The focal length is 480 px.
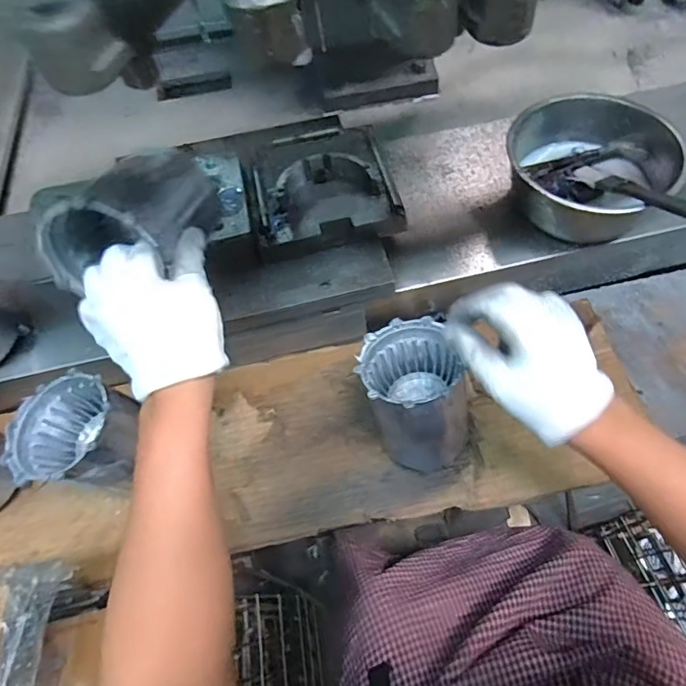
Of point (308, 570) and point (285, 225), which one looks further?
point (308, 570)

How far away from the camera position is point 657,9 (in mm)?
959

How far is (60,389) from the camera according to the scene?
0.473 meters

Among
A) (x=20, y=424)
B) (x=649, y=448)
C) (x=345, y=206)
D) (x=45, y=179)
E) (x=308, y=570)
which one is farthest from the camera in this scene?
(x=308, y=570)

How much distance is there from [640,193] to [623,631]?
46.3 centimetres

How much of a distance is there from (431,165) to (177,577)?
55.0 centimetres

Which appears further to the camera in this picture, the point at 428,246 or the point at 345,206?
the point at 428,246

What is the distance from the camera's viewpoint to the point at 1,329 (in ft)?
1.775

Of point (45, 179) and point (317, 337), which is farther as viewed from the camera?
point (45, 179)

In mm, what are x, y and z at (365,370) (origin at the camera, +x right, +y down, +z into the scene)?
(23, 25, 434)

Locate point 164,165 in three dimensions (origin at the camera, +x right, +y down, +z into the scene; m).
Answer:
(-0.137, -0.139, 0.404)

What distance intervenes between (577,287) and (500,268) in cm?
13.9

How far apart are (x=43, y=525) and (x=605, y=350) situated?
0.613 meters

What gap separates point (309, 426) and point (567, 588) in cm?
36.4

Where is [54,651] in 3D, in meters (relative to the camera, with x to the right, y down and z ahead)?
(-0.254, 0.277, 0.459)

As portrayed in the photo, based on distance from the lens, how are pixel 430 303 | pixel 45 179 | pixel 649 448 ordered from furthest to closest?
pixel 45 179
pixel 430 303
pixel 649 448

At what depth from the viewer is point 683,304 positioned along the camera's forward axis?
1.779 feet

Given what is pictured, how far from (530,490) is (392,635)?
0.238 meters

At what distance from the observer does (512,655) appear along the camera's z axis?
1.605 ft

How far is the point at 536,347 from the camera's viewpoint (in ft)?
1.076

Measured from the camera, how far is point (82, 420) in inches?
19.31

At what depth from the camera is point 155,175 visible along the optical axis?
0.395 meters

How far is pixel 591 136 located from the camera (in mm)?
570
